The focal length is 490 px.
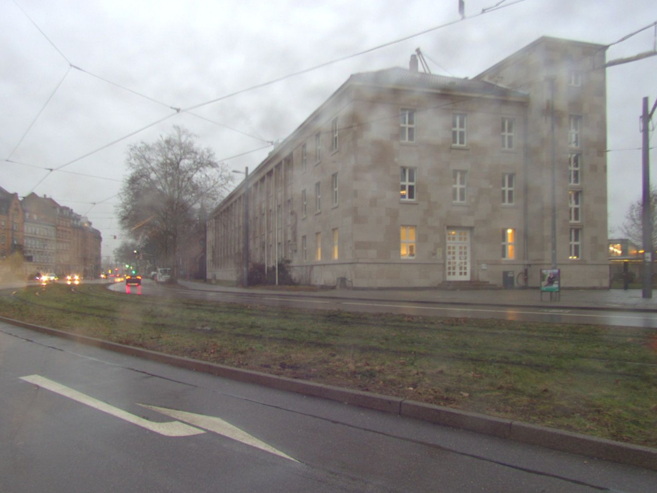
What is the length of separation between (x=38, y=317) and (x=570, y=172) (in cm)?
3200

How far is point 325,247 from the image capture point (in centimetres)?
3393

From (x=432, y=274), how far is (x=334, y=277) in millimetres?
6052

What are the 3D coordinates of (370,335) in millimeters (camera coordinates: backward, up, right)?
(-10596, -1861, 863)

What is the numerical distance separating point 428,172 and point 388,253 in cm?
560

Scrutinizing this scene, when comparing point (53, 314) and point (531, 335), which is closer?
point (531, 335)

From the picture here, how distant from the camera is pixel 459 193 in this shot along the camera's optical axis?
32.5 metres

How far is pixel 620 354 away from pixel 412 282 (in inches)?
874

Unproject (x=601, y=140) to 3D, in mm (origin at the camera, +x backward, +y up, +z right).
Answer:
(-34449, 6616, 17406)

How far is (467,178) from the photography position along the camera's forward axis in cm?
3264

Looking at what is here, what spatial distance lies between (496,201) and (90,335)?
28.5 m

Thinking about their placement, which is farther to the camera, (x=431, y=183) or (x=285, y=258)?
(x=285, y=258)

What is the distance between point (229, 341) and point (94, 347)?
257cm

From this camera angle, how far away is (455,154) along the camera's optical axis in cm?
3225

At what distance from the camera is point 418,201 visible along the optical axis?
31107 millimetres

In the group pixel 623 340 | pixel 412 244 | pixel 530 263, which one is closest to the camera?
pixel 623 340

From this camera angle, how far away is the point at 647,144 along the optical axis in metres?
24.3

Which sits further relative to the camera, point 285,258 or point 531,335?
point 285,258

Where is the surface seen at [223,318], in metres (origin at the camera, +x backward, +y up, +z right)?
(-14.29, -2.08, -3.13)

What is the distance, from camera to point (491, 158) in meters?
33.2

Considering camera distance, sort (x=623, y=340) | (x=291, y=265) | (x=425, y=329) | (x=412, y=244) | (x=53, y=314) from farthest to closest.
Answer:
1. (x=291, y=265)
2. (x=412, y=244)
3. (x=53, y=314)
4. (x=425, y=329)
5. (x=623, y=340)

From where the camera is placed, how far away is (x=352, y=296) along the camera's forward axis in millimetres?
25596

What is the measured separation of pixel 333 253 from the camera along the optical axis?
32777 mm
